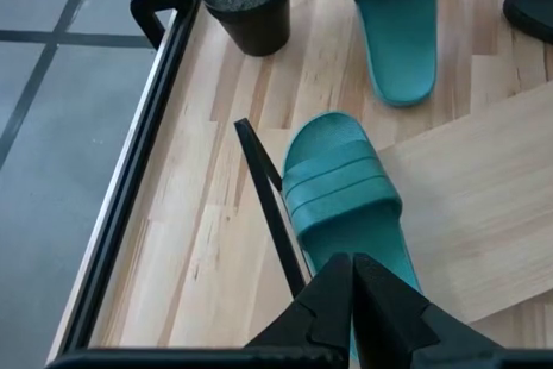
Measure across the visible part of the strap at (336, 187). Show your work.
Real size ≈ 9.4 cm
Edges: (286, 200), (386, 176)
Size in pixels = √((386 - 286)² + (200 - 176)²) = 103 px
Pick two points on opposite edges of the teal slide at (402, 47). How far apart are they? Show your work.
Real size ≈ 8.7 cm
Edges: (366, 47), (435, 47)
Size in pixels = 435 - 366 = 69 px
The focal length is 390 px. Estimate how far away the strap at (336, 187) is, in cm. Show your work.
Distance from the camera = focal length × real size / size in pixels = 390 × 9.4 / 103 = 35.6 cm
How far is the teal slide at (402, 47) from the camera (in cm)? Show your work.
Distance from the camera = focal length × real size / size in pixels = 390 × 8.7 / 69 = 49.2 cm
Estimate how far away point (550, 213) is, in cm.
37.1
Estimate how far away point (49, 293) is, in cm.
140.9
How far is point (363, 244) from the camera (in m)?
0.346
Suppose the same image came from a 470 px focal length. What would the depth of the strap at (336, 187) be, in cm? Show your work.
Distance from the camera = focal length × real size / size in pixels = 470 × 9.4 / 103 = 42.9 cm
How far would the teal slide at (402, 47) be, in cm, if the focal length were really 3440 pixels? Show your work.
Distance from the camera = focal length × real size / size in pixels = 3440 × 8.7 / 69 = 433.7 cm
